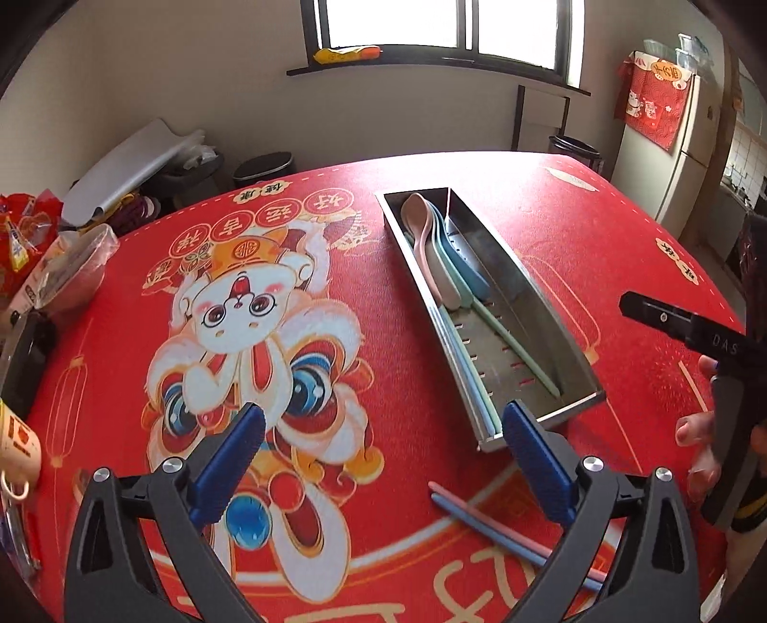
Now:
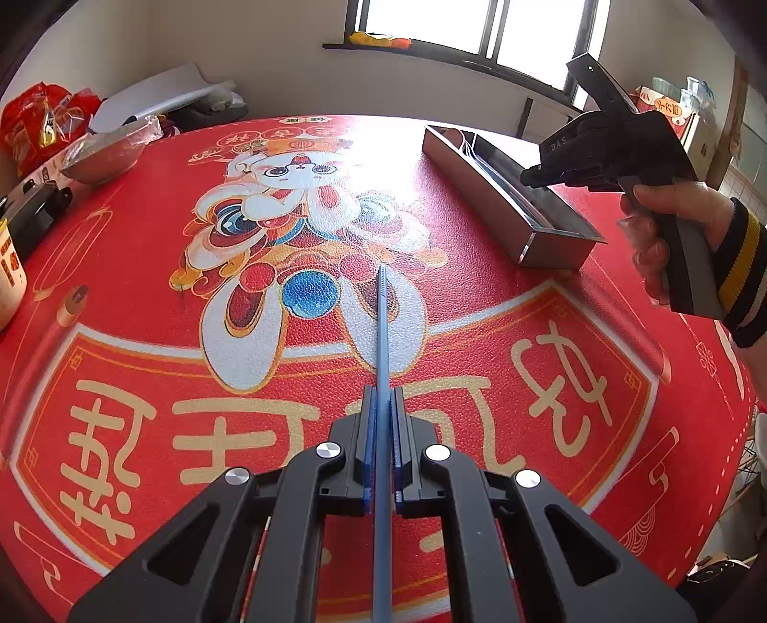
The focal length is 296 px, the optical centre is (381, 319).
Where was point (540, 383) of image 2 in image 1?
[461, 602]
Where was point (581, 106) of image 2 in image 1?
[576, 82]
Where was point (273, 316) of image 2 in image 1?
[222, 542]
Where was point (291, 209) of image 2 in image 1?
[225, 394]
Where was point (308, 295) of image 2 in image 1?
[246, 524]
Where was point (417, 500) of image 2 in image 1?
out of view
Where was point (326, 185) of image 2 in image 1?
[260, 342]
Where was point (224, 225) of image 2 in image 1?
[171, 419]
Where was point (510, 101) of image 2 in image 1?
[501, 94]
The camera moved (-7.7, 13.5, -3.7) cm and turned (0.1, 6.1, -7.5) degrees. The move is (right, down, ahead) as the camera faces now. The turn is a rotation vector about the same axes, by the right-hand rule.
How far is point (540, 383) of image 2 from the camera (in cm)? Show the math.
Match in image 1: (461, 602)
Lens distortion: too large to triangulate
Estimated depth ≈ 14.8 cm
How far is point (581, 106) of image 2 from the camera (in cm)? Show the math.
Match in image 1: (576, 82)
Lens distortion: too large to triangulate
Estimated depth ≈ 112.3 cm
